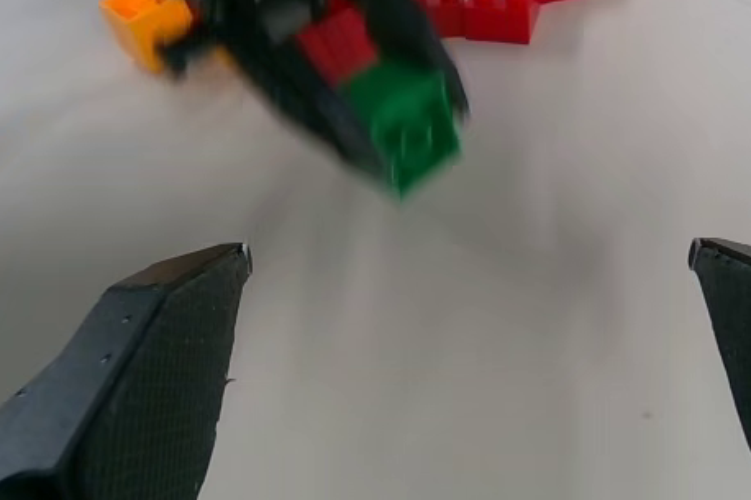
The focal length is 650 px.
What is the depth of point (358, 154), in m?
0.196
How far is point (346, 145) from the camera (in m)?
0.195
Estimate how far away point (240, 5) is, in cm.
20.1
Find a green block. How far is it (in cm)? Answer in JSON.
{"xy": [399, 102], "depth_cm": 19.3}
